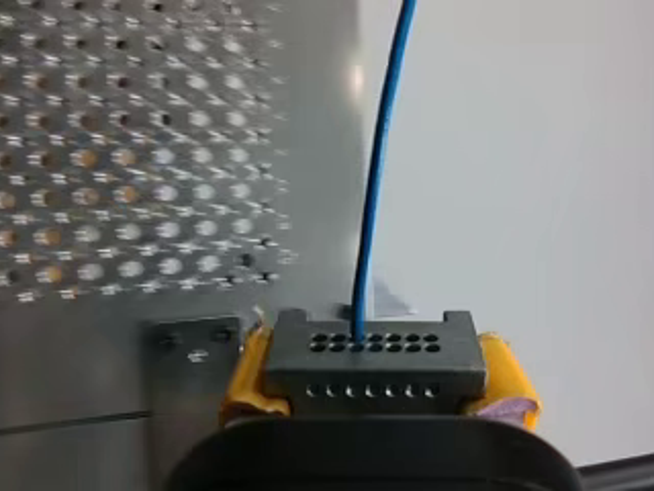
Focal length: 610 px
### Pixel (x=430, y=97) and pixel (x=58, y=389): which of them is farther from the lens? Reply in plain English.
pixel (x=430, y=97)

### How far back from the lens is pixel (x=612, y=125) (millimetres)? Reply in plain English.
Somewhere near 415 mm.

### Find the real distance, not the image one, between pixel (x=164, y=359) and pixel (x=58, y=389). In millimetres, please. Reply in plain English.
Roughly 56 mm in a straight line.

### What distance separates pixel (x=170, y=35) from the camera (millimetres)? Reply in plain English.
That's 342 mm.

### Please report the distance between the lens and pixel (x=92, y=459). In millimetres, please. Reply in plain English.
About 338 mm.

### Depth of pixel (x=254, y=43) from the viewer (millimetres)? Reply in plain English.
Around 350 mm.

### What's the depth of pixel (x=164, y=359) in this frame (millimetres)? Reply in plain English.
Its depth is about 340 mm.

